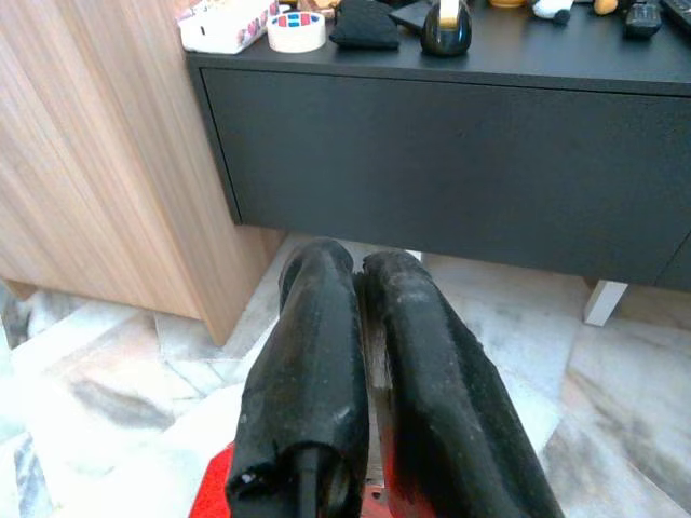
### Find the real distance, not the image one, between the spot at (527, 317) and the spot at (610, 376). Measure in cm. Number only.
19.7

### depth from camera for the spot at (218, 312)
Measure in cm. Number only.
94.2

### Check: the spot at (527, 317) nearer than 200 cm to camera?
yes

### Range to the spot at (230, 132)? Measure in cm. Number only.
78.2

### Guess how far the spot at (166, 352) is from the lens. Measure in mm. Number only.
986

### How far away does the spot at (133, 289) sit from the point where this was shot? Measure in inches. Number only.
36.3

